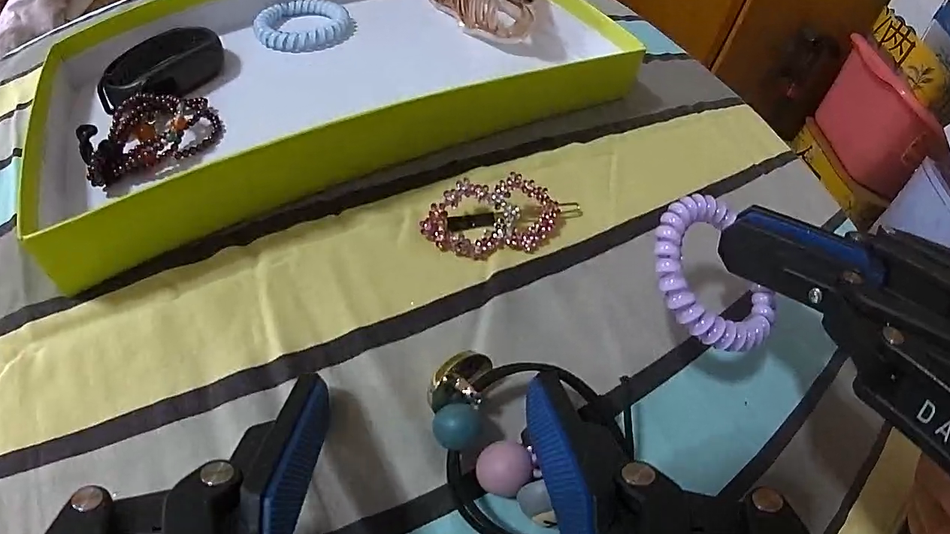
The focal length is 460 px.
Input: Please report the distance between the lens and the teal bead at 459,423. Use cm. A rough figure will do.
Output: 11 centimetres
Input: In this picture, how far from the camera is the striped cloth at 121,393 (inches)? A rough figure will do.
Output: 5 inches
